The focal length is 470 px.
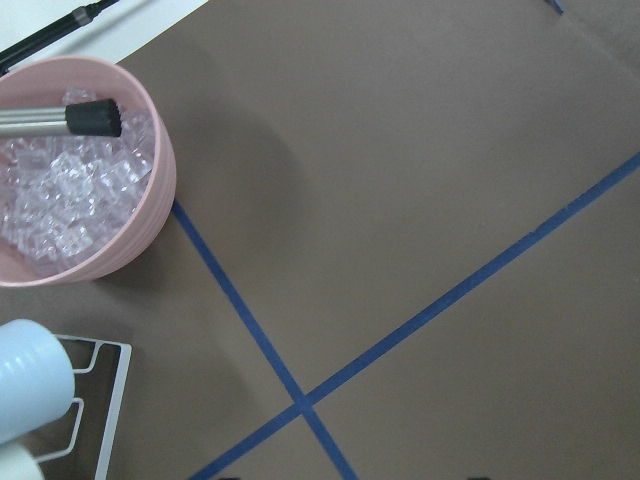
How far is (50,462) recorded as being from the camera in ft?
1.27

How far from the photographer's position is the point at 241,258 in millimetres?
411

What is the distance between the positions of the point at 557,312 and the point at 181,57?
0.43 metres

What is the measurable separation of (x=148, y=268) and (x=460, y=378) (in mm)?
284

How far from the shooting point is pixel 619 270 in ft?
1.18

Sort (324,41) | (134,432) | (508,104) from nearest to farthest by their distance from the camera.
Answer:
(134,432), (508,104), (324,41)

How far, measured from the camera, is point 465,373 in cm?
35.8

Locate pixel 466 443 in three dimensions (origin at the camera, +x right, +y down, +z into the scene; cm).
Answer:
(10.8, 14.9, 34.5)

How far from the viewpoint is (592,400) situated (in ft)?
1.11

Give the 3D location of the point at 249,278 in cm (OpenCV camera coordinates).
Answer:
(-6.2, 3.1, 40.5)

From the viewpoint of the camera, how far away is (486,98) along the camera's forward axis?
1.364 feet

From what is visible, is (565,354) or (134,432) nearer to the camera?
(565,354)

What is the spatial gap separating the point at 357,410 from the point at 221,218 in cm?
20.3

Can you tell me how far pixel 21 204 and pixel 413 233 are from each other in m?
0.34

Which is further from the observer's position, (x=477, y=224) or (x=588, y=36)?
(x=588, y=36)

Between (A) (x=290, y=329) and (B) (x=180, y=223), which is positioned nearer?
(A) (x=290, y=329)

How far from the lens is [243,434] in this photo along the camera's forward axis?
37.2 centimetres

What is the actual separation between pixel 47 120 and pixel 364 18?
30.3 centimetres

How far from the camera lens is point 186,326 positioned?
403mm

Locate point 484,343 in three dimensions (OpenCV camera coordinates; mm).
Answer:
(128, 78, 362)

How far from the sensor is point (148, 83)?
0.48m

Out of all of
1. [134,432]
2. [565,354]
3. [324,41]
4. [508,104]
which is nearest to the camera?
[565,354]

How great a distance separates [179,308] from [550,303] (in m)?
0.31
